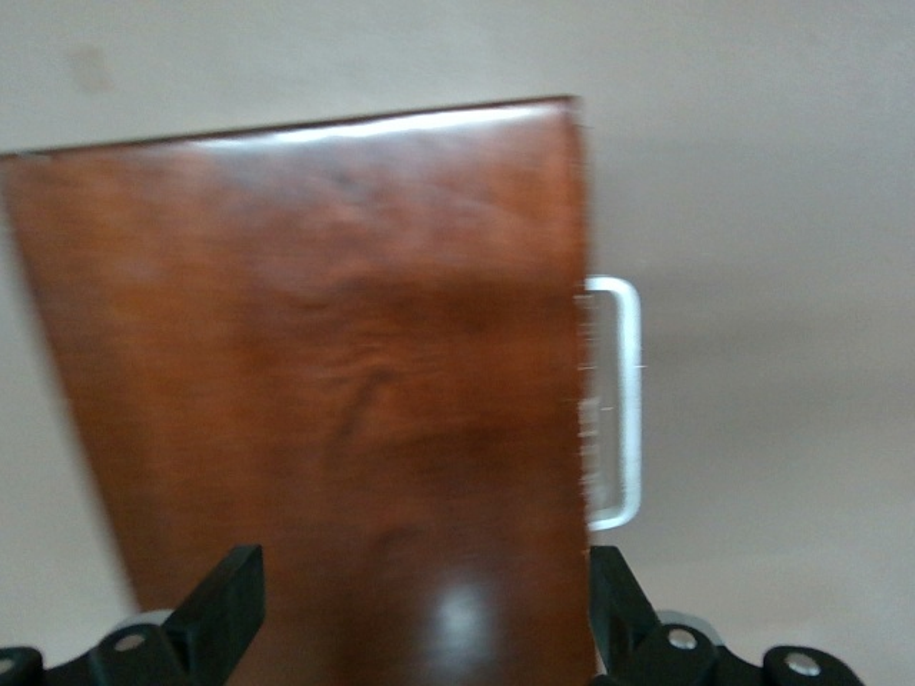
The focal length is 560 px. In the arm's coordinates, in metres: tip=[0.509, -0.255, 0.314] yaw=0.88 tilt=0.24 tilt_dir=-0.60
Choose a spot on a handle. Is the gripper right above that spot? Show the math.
Handle: pixel (631, 406)
Where the gripper would land: (435, 401)
Offset right in the picture ~ 0.170 m
Offset up in the picture ~ -0.102 m
Picture right, in the arm's axes = (cos(yaw), sin(yaw)) = (cos(0.88), sin(0.88)) = (0.637, 0.771)
Picture up, in the arm's axes = (-sin(yaw), cos(yaw)) = (-0.771, 0.637)
Move = offset right * picture right + offset up * picture up = 0.170 * (0.637, 0.771) + (-0.102) * (-0.771, 0.637) = (0.187, 0.066) m
Goal = tip + move = (0.509, -0.255) + (0.187, 0.066) = (0.696, -0.189) m
Length of the move = sqrt(0.187**2 + 0.066**2) = 0.198 m
Lined up (within 0.02 m)? 0.198 >= 0.02, so no
